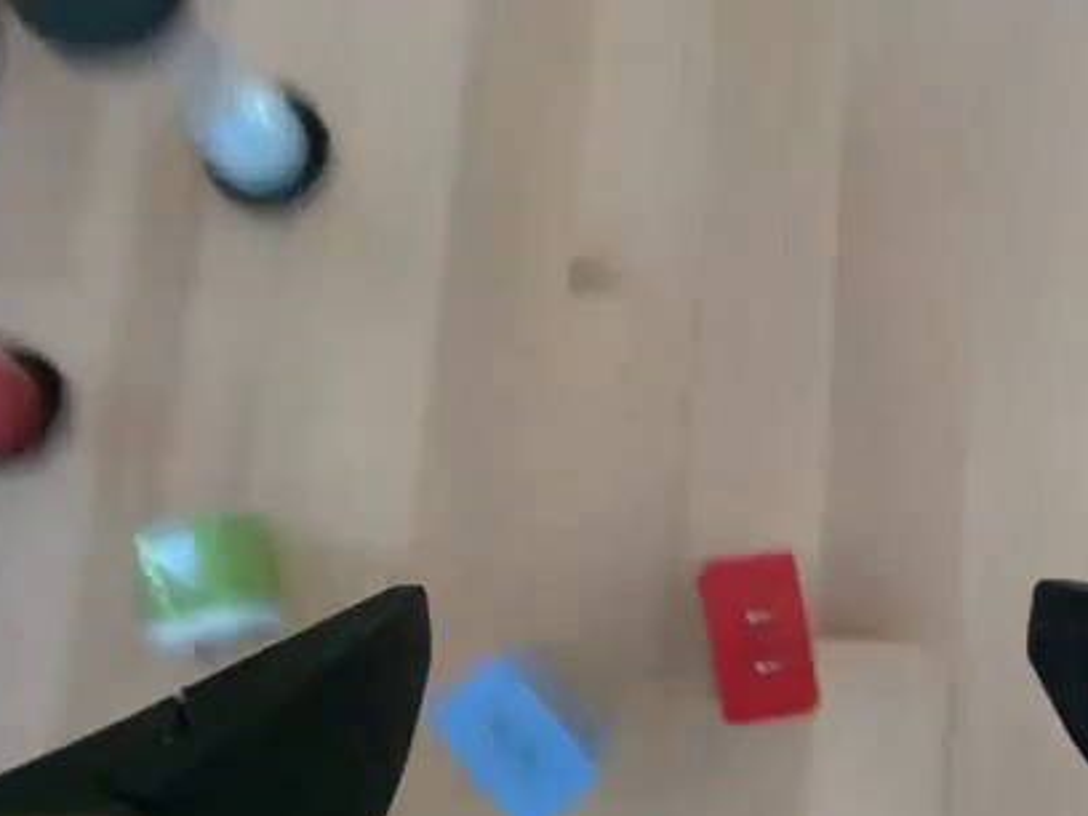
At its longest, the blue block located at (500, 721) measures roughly 45 mm.
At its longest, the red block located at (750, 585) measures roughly 45 mm.
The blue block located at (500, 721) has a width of 32 mm.
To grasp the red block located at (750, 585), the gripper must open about 27 mm.
